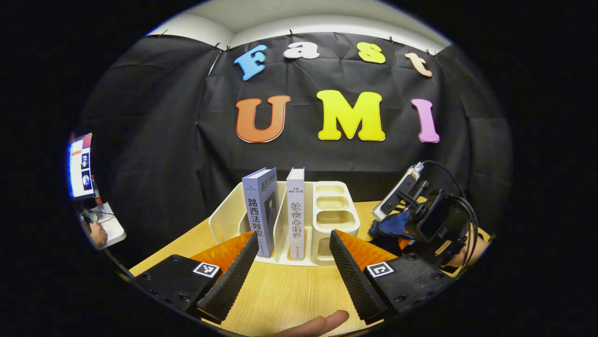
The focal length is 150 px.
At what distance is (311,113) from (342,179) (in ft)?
1.279

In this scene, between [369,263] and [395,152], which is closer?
[369,263]

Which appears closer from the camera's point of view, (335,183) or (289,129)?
(335,183)

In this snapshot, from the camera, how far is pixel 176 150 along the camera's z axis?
1.991 feet

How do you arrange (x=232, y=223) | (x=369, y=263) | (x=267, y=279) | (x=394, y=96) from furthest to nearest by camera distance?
(x=394, y=96) → (x=232, y=223) → (x=267, y=279) → (x=369, y=263)

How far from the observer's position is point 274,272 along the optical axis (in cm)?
26.0

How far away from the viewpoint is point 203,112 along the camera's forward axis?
27.70 inches

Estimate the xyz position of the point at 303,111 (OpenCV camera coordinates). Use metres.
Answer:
(0.028, -0.340, 0.677)

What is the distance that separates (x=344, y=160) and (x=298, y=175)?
17.17 inches

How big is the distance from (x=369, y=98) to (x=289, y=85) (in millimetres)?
422

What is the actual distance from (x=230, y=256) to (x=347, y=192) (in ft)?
1.159

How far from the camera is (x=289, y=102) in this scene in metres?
0.679

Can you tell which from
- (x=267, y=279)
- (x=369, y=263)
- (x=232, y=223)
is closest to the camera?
(x=369, y=263)

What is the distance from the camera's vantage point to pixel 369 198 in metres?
0.697

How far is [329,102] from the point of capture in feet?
2.132

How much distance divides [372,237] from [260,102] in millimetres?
830

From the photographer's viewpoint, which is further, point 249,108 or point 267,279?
point 249,108

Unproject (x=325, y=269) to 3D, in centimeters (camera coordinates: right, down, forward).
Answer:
(6.2, 24.7, 26.8)

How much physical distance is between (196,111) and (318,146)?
30.06 inches

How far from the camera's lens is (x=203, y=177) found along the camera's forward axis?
0.750m

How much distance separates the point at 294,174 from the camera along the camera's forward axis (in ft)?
1.002

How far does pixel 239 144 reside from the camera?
72.0 centimetres

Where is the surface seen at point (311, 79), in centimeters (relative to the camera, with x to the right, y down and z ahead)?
(6.9, -55.5, 64.5)
